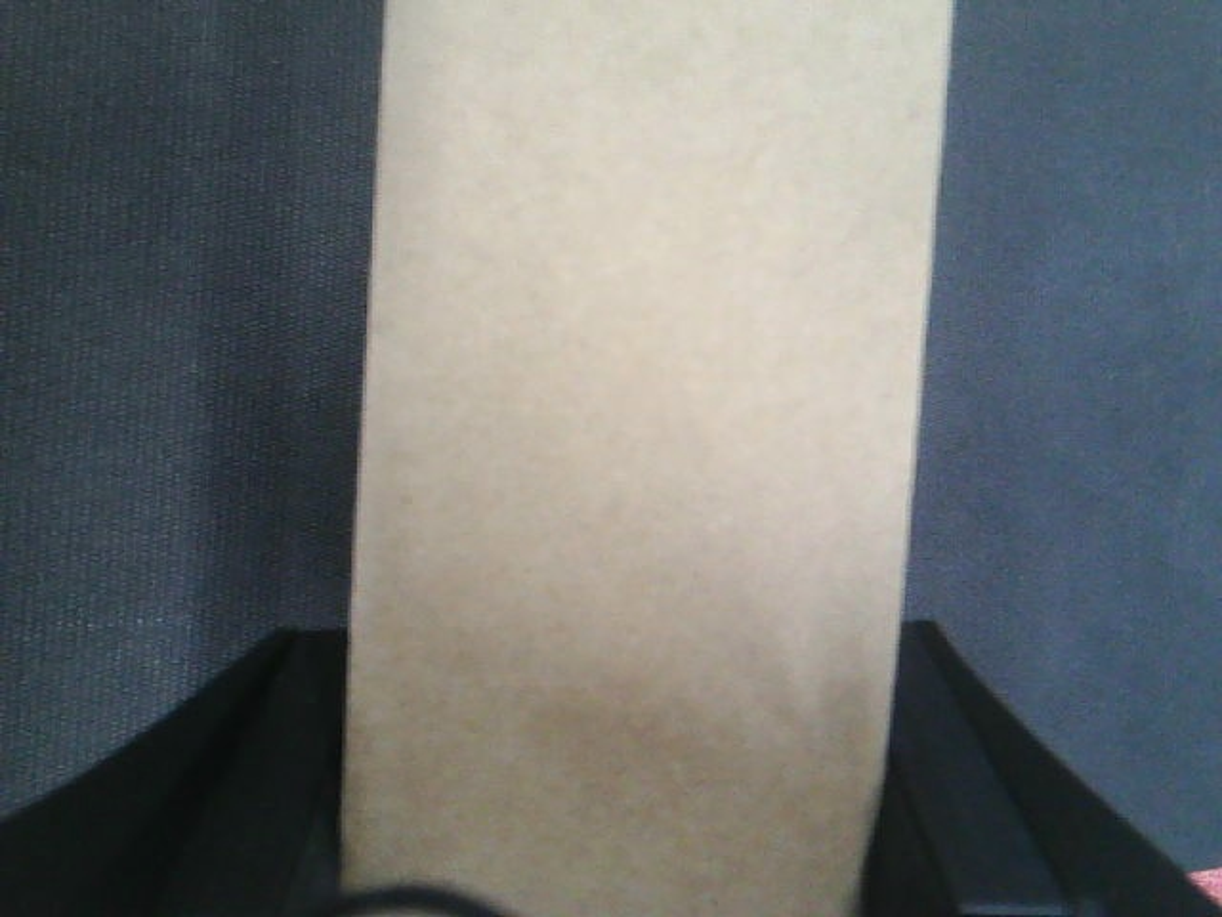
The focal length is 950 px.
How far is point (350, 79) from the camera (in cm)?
27.3
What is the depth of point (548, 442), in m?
0.085
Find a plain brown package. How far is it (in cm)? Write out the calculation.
Pixel: (655, 211)
Edge pixels: (364, 437), (909, 468)
Size in pixels = √((909 - 364)² + (468 - 437)²) = 546 px
Physical size ≈ 4.9 cm
Distance = focal length · physical size / size in pixels = 950 · 4.9 / 546 = 8.5 cm
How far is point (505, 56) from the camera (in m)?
0.084
